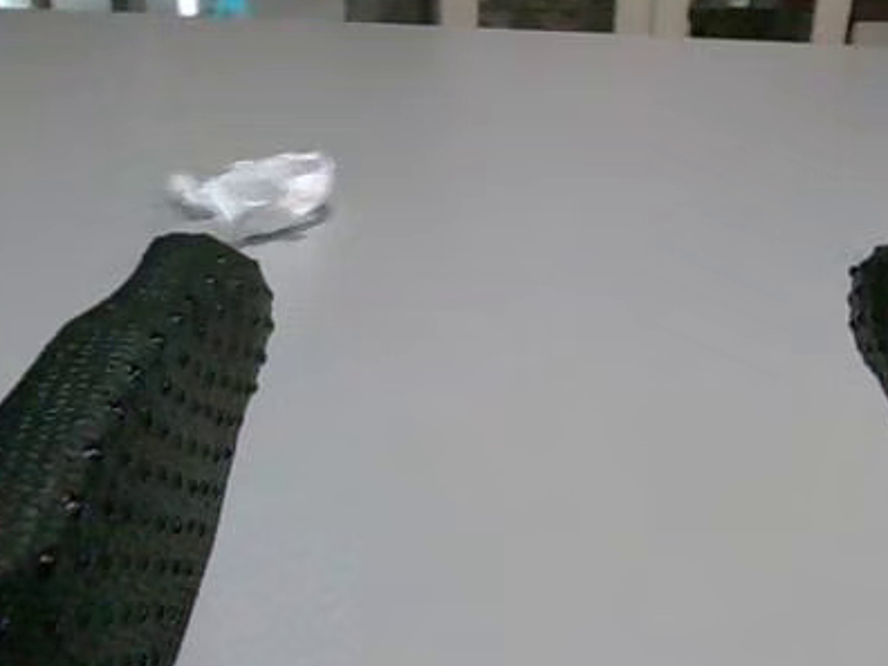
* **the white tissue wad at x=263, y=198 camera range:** 369 mm
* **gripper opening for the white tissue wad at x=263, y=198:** 32 mm
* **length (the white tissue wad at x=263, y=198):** 59 mm
